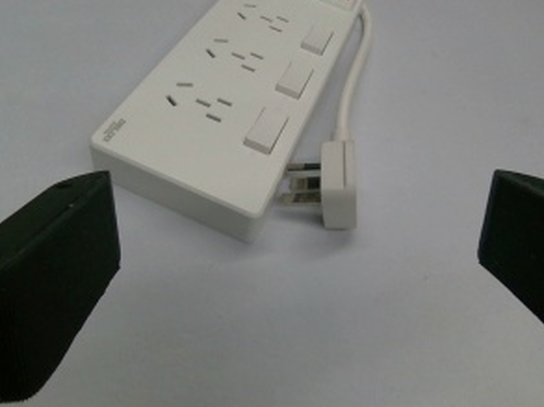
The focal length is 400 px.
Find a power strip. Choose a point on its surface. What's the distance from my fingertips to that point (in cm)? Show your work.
Where the fingertips would meet: pixel (309, 191), depth ≈ 11.2 cm
Power strip: pixel (195, 142), depth ≈ 19.0 cm
Forward = object depth − fingertip depth = 19.0 − 11.2 = 7.8 cm
Right of the fingertips ≈ -4.6 cm
Down from the fingertips ≈ -2.2 cm
Distance = √(forward² + right² + down²) = √(7.8² + (-4.6)² + (-2.2)²) = 9.3 cm
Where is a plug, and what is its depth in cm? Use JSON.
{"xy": [323, 186], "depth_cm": 18.0}
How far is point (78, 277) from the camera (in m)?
0.079
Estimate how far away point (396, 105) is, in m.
0.270
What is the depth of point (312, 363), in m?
0.167
